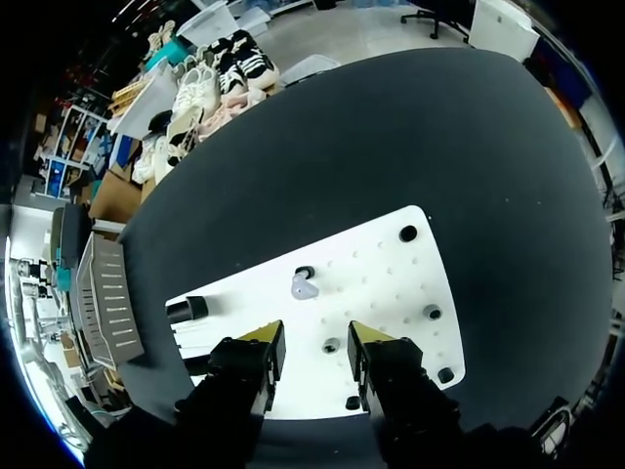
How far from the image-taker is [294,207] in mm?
174

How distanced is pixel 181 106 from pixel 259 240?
0.726 m

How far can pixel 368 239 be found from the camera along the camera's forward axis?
0.148 meters

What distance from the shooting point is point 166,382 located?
0.218m

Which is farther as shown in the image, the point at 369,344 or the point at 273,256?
the point at 273,256

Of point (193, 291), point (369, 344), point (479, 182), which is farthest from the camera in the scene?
point (193, 291)

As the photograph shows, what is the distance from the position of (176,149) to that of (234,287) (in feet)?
1.835

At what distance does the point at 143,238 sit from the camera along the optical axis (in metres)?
0.244

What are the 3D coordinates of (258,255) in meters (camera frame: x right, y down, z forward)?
(-0.053, 0.009, 0.180)

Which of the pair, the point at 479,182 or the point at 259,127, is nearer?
the point at 479,182

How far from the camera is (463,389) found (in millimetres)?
120

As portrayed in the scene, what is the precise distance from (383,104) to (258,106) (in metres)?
0.144

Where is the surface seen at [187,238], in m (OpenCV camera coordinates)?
(-0.153, -0.008, 0.209)

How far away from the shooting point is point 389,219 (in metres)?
0.145

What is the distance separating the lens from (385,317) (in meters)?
0.141

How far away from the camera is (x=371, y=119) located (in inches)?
6.36

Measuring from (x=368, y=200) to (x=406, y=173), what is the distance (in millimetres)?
41

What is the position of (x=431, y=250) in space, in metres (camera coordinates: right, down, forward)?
(0.084, 0.004, 0.135)

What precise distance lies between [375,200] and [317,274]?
0.073m

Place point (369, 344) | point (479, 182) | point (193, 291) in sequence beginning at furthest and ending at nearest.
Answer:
point (193, 291), point (479, 182), point (369, 344)

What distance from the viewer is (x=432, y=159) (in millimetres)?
145

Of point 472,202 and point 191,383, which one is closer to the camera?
point 472,202

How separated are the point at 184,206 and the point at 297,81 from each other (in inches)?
42.81
